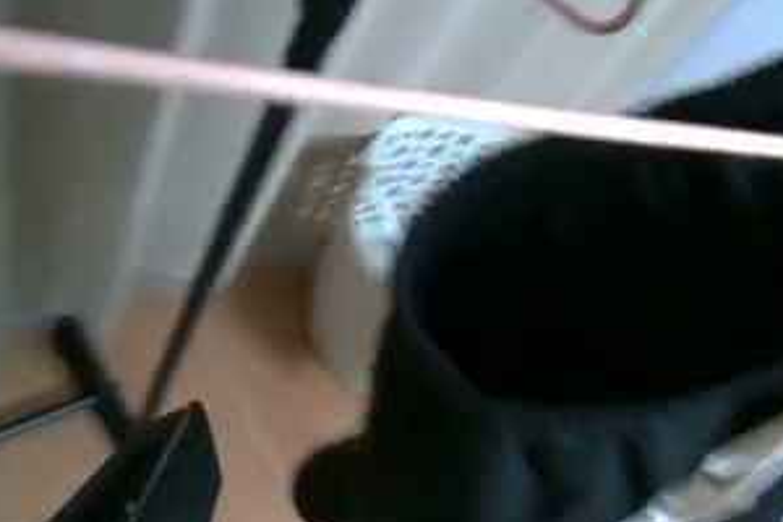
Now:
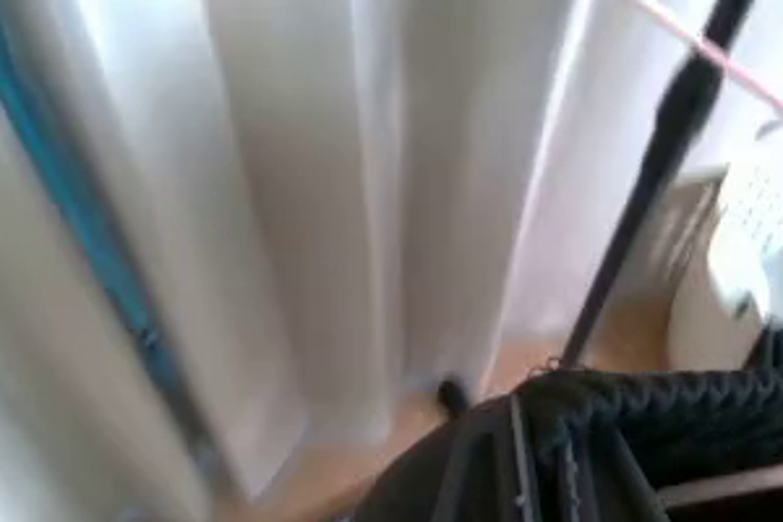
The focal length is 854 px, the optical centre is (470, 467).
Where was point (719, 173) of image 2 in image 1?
[365, 138]
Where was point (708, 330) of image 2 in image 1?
[352, 300]
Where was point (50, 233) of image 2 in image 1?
out of view
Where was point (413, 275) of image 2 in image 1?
[22, 187]
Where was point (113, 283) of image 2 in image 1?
out of view
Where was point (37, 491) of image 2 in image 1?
out of view
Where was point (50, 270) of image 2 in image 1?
out of view
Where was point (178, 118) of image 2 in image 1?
out of view
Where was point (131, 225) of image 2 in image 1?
out of view
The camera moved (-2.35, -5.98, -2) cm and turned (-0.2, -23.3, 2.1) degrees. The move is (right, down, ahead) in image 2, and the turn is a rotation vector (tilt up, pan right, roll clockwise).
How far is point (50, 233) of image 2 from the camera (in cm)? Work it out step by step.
Same point in image 1: out of view, so can't triangulate
Depth by eye ~ 60.9 cm
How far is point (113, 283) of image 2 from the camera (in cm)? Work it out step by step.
Same point in image 1: out of view, so can't triangulate
Depth by eye ~ 75.9 cm
